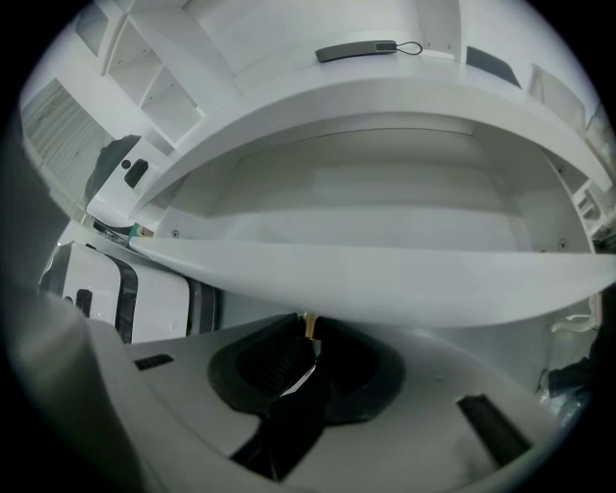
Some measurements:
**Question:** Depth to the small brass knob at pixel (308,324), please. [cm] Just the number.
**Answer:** 9.8

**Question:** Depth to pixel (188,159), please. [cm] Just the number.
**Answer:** 8.3

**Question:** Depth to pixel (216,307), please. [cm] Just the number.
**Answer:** 87.2

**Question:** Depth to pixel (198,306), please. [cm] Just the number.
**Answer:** 77.1

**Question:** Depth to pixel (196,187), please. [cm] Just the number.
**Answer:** 21.8

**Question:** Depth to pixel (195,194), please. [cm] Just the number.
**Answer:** 22.2

